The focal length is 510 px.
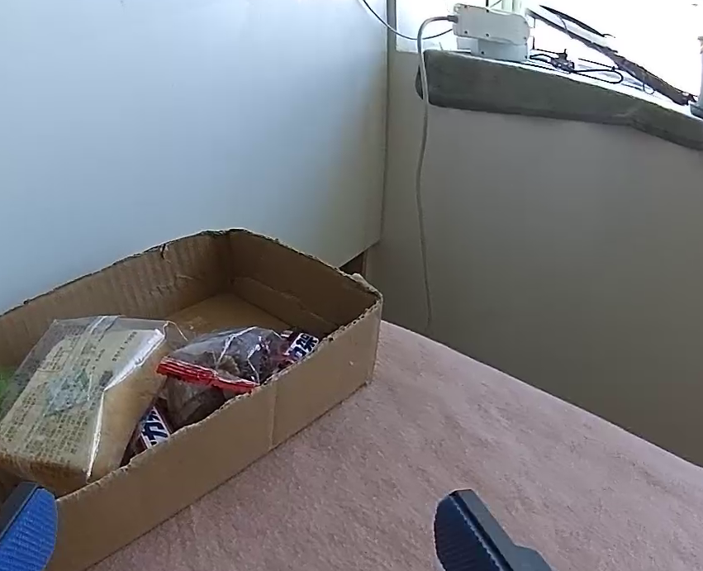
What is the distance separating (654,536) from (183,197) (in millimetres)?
468

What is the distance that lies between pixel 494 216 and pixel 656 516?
0.515 metres

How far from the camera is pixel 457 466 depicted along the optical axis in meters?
0.282

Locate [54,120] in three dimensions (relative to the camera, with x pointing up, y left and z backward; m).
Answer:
(0.132, 0.211, -0.319)

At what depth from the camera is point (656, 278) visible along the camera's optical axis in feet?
1.980

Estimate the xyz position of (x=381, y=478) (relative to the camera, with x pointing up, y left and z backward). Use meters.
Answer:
(-0.106, -0.019, -0.271)

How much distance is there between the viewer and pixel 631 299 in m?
0.632

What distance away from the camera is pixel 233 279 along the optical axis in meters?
0.421

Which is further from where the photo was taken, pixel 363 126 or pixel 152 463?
pixel 363 126

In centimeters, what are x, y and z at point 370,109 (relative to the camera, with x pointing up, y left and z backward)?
(25.5, -3.6, -71.1)

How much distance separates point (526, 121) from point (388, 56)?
0.224 m

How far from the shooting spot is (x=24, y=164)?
0.309 m

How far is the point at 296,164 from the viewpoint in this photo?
23.64 inches

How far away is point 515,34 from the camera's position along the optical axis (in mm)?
684

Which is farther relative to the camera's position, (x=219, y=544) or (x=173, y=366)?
(x=173, y=366)

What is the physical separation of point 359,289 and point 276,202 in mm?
292

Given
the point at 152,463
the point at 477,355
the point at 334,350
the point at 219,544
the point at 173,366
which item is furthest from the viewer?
the point at 477,355

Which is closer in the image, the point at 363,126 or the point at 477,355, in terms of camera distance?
the point at 363,126

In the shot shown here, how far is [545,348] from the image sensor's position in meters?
0.727

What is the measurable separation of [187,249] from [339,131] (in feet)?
1.136

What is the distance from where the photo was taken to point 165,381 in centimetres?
27.2

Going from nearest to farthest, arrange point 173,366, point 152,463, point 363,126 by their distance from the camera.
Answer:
point 152,463 → point 173,366 → point 363,126

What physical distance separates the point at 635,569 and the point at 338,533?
0.174m
